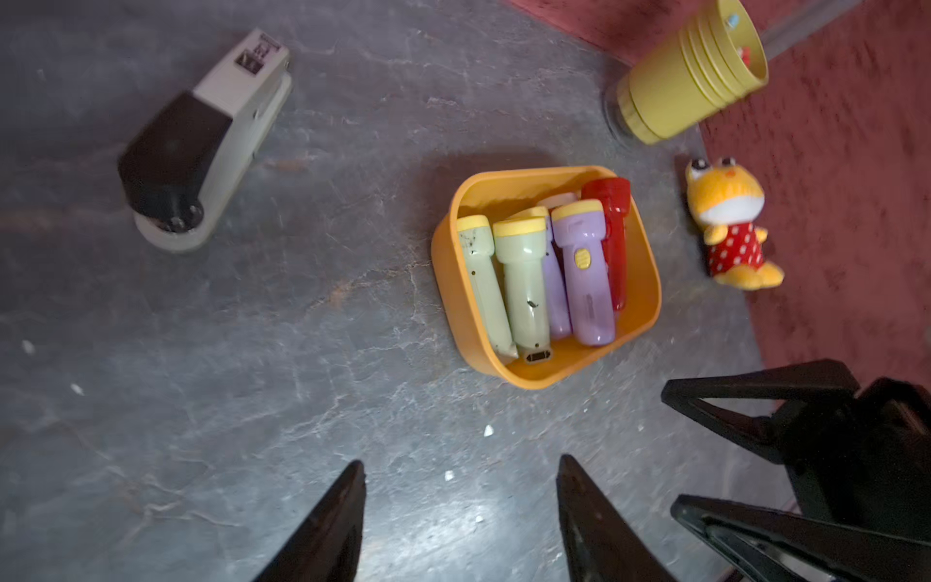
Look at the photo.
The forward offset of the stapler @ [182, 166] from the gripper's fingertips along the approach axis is 11.3 centimeters.
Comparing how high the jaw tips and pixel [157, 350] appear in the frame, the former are lower.
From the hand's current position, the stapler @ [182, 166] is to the left.
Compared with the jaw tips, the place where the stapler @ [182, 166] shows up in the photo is higher.
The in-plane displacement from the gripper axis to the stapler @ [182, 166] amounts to 14.3 centimeters to the left and 6.5 centimeters up.
